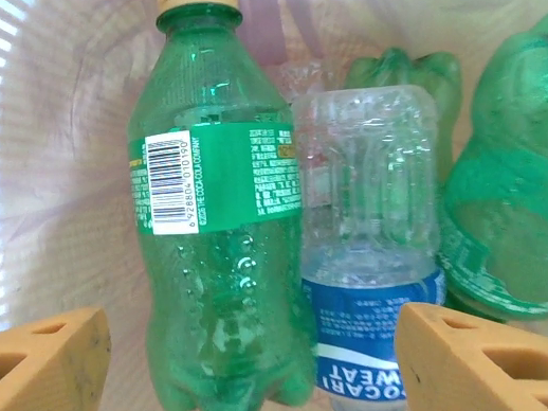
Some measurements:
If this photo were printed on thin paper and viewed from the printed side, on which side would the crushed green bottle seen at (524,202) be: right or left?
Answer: right
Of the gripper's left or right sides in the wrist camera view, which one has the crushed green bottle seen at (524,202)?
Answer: right
